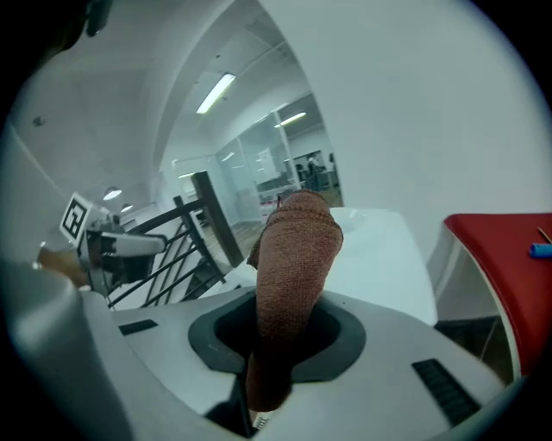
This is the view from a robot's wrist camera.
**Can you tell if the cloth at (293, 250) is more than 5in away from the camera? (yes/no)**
no

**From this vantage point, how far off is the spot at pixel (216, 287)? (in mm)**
Close to 1288mm.

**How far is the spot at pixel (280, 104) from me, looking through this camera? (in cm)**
The spot at pixel (280, 104) sits about 194.2cm away.

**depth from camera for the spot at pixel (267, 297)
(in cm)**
6.4cm or so.

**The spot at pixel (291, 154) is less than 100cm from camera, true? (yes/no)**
no

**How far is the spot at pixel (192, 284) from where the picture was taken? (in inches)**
78.8in from the camera.

